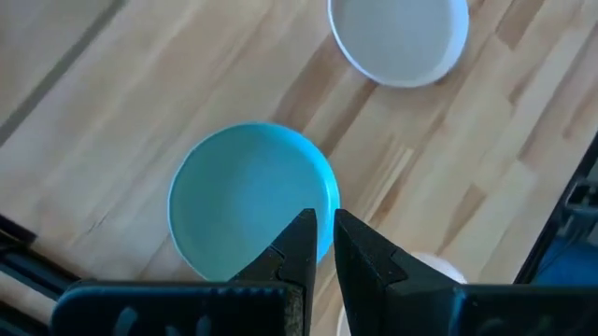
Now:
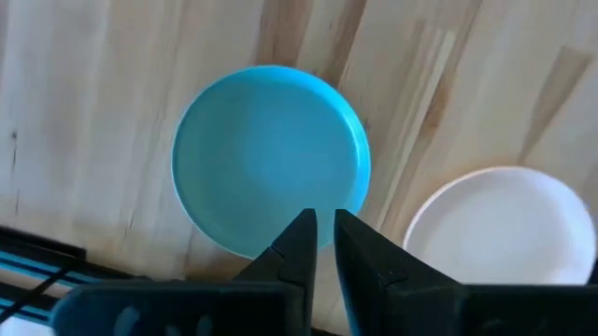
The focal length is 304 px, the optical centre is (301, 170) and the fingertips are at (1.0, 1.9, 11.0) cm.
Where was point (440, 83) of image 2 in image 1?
[395, 182]
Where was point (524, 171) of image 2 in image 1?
[441, 260]
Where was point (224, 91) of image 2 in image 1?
[241, 134]
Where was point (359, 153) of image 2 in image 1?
[329, 214]
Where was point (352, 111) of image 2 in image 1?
[334, 179]
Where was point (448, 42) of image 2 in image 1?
[406, 156]
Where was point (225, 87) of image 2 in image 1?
[244, 131]
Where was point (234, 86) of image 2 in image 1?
[250, 132]
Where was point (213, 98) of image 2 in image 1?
[230, 136]
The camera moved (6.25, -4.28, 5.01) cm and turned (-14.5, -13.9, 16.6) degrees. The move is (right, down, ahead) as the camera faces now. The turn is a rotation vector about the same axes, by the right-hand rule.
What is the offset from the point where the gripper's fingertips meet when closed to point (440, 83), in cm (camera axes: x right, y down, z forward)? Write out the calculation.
Same point in image 1: (395, 182)
Lens distortion: small
Corrected for the turn = (395, 182) rotated by (14.5, 13.9, -16.6) degrees = (476, 58)
Parallax in x = 476 - 440 = 36 px
Pixels from centre = 476 - 301 = 175 px
Depth = (focal length * move right - pixels from centre * move ahead) / parallax = (304 * 6.25 - 175 * 5.01) / 36 = (1900 - 876.75) / 36 = 1023.25 / 36 = 28.4 cm
Right of the camera ≈ 13.1 cm
Down from the camera ≈ -8.2 cm
From the fingertips = (right, down, depth) - fingertips = (13.1, -8.2, 28.4) - (1.0, 1.9, 11.0) = (12.1, -10.1, 17.4) cm
Between the fingers? no
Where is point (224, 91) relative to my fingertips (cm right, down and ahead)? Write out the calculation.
Same point in image 1: (241, 134)
Lens distortion: small
Corrected for the turn = (241, 134) rotated by (14.5, 13.9, -16.6) degrees = (294, 63)
Parallax in x = 294 - 224 = 70 px
Pixels from centre = 294 - 301 = -7 px
Depth = (focal length * move right - pixels from centre * move ahead) / parallax = (304 * 6.25 - (-7) * 5.01) / 70 = (1900 - (-35.07)) / 70 = 1935.07 / 70 = 27.6 cm
Right of the camera = (x - centre x) * depth / focal length = (224 - 301) * 27.6 / 304 = -7.0 cm
Down from the camera = (y - centre y) * depth / focal length = (91 - 170) * 27.6 / 304 = -7.2 cm
From the fingertips = (right, down, depth) - fingertips = (-7.0, -7.2, 27.6) - (1.0, 1.9, 11.0) = (-8.0, -9.1, 16.6) cm
Between the fingers? no
